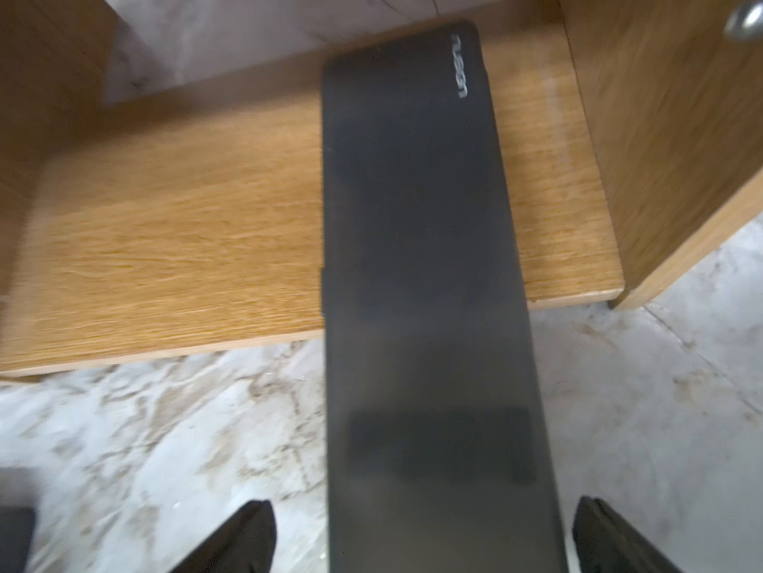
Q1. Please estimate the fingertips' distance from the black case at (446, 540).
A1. That's about 1.2 centimetres.

